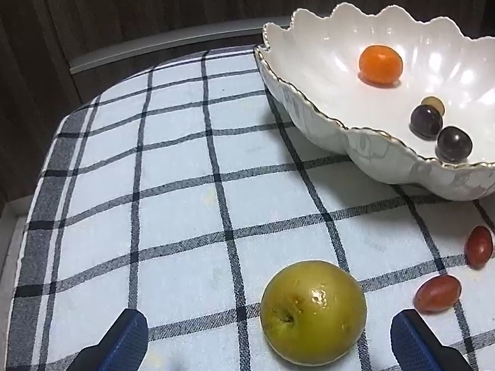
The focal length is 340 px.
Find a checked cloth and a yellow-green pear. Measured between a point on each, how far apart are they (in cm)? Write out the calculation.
Checked cloth: pixel (175, 232), depth ≈ 20.7 cm
Yellow-green pear: pixel (312, 311), depth ≈ 12.9 cm
Gap in the image plane ≈ 8.2 cm
Depth gap = 20.7 − 12.9 = 7.8 cm
Total distance = √(gap in the image plane² + depth gap²) = √(8.2² + 7.8²) = 11.3 cm
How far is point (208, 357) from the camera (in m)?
0.157
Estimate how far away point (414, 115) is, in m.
0.247
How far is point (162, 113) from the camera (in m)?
0.293
